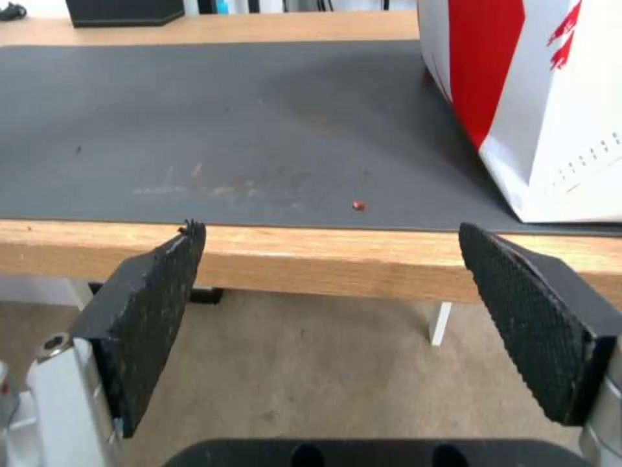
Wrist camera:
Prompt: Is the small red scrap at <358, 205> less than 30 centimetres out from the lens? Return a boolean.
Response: True

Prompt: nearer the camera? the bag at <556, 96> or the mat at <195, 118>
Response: The bag.

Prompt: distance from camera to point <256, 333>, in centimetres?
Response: 115.3 centimetres.

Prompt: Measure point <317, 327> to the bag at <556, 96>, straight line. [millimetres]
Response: 1039 millimetres.

